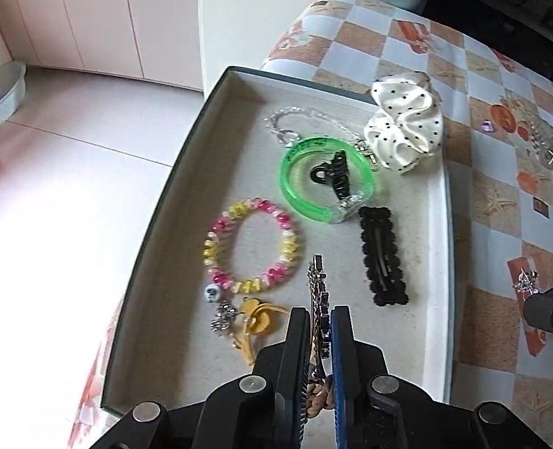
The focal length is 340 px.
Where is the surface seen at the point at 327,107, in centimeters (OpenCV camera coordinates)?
(4.6, -11.2, 31.1)

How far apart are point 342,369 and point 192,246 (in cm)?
18.3

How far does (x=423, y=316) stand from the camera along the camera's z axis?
238mm

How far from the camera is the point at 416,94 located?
23.6 cm

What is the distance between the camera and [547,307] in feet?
0.459

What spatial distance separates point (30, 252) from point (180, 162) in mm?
878

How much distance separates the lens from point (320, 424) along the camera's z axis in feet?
0.651

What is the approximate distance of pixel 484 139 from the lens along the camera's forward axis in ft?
1.102

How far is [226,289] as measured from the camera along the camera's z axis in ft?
0.763

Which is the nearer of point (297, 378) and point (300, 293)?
point (297, 378)

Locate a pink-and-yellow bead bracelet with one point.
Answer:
(253, 247)

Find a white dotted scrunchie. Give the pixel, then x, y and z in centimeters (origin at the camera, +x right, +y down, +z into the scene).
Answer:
(407, 127), at (9.8, -7.5, 24.2)

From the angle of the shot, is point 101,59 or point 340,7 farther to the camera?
point 101,59

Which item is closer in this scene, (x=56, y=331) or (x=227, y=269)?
(x=227, y=269)

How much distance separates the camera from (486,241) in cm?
27.4

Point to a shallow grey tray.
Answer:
[437,238]

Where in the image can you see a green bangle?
[326,180]

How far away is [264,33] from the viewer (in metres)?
0.626

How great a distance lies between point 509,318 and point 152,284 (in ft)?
0.949

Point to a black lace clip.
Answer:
(382,258)

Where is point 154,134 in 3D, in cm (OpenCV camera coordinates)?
(-38.5, -27.7, 100.4)

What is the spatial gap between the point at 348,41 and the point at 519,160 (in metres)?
0.263
